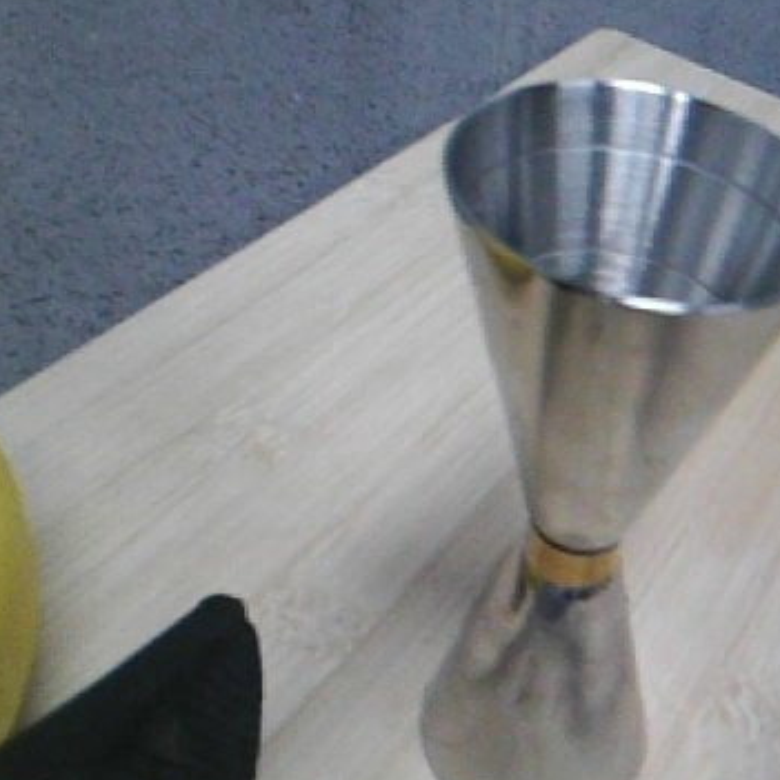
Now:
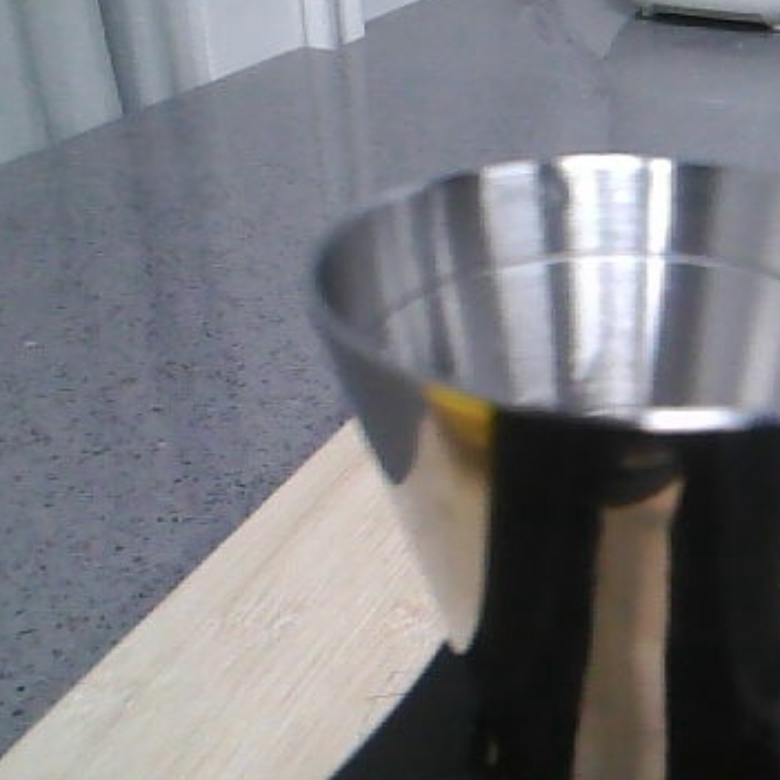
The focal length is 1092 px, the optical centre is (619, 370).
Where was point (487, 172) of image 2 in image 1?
moved
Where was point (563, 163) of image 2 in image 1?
moved
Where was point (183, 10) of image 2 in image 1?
out of view
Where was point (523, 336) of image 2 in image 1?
moved
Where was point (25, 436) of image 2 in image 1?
[289, 6]
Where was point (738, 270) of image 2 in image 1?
moved
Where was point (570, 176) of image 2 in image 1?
moved
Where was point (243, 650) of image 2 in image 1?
hidden
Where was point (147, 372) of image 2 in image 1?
out of view
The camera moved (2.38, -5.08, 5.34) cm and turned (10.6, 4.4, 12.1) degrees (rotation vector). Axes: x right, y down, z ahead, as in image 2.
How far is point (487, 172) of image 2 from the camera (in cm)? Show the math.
Match in image 1: it moved, so can't triangulate
Depth: about 9.2 cm
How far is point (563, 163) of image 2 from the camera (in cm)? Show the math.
Match in image 1: it moved, so can't triangulate
Depth: about 9.5 cm
